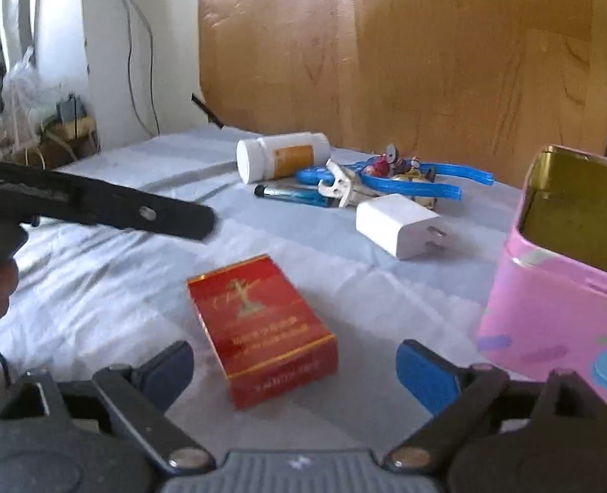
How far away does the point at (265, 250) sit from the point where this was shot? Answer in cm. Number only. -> 29.0
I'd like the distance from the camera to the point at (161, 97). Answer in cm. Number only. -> 78.4
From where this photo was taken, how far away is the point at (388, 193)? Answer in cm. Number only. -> 34.9
